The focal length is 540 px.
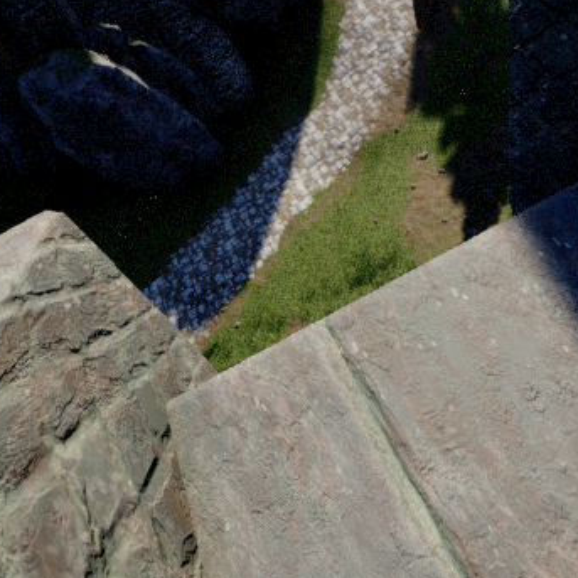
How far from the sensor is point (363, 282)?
1521 cm

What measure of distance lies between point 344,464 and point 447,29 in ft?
68.2

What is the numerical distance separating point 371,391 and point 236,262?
51.6ft

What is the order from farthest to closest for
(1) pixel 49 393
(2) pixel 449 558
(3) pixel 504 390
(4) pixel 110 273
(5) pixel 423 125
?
(5) pixel 423 125 → (4) pixel 110 273 → (3) pixel 504 390 → (2) pixel 449 558 → (1) pixel 49 393

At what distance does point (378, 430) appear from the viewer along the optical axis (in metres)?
1.49

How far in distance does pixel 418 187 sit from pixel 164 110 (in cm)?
852

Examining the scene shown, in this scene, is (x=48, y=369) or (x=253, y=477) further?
(x=253, y=477)

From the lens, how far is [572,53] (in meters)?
1.62

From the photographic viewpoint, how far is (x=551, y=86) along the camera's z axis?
180 centimetres

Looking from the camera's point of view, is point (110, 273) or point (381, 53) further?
point (381, 53)

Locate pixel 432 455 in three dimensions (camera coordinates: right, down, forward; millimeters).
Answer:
(358, 414, 1408)

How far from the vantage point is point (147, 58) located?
694 inches

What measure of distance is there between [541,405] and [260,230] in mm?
16409

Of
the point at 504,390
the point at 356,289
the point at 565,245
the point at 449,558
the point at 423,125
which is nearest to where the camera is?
the point at 449,558

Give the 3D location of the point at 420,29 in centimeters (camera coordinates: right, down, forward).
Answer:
(473, -944, 1902)

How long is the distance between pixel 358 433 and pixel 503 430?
364 millimetres

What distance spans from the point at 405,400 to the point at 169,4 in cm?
2026

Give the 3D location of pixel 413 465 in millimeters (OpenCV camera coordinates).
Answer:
(311, 440, 1411)

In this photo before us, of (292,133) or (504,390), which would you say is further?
(292,133)

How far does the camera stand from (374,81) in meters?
18.8

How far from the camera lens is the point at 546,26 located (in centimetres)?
166

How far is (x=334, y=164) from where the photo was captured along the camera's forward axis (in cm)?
1798

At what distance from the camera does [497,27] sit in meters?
19.0
